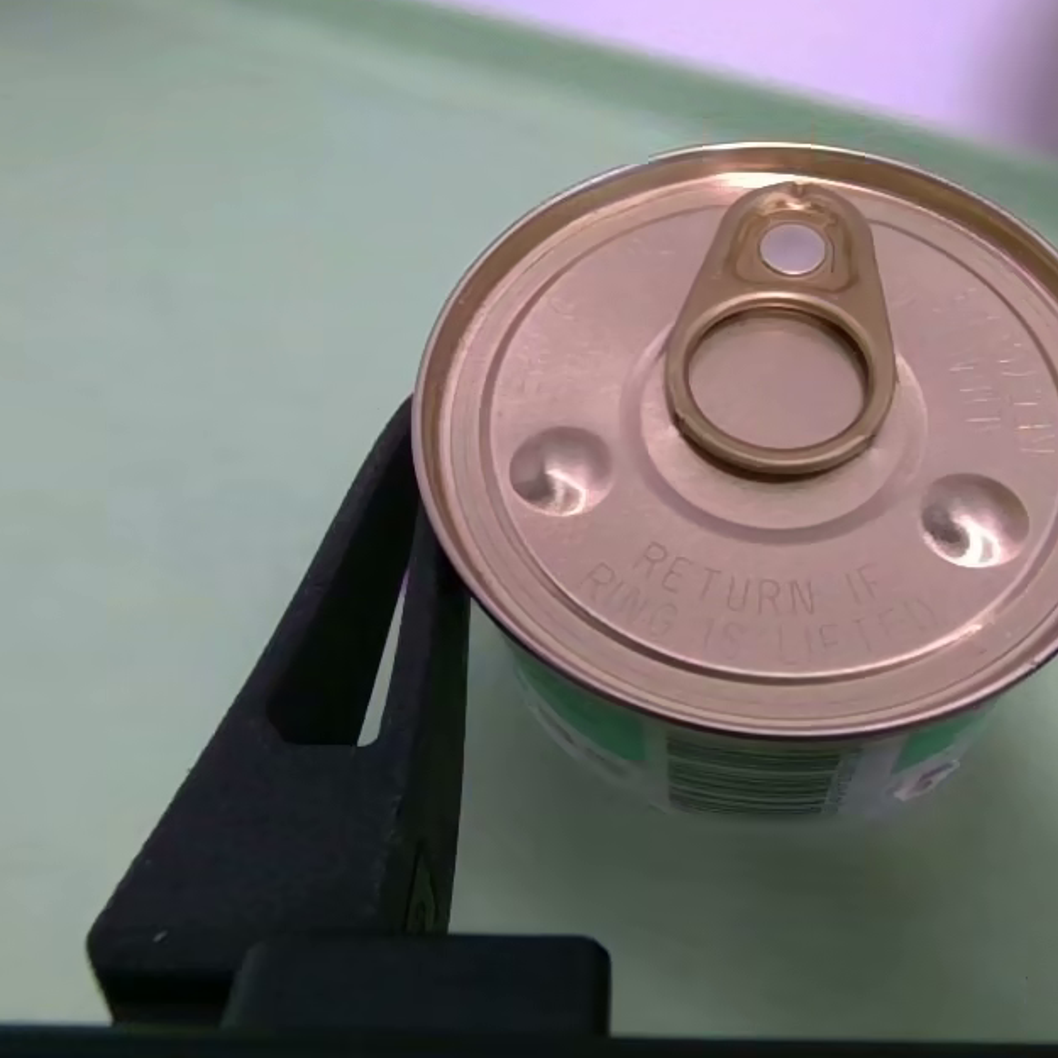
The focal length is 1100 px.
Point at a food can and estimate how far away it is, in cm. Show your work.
Location: (787, 442)
Opposite edges: (505, 234), (1018, 679)
Span in the image = √((1018 − 505)² + (679 − 234)²) = 679 px
Actual span ≈ 6.4 cm
Distance = focal length × actual span / span in the image = 1100 × 6.4 / 679 = 10.4 cm
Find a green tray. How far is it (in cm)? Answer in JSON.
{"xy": [34, 209], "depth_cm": 22.0}
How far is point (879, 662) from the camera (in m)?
0.088
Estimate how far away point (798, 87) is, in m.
0.236
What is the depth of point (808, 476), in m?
0.097
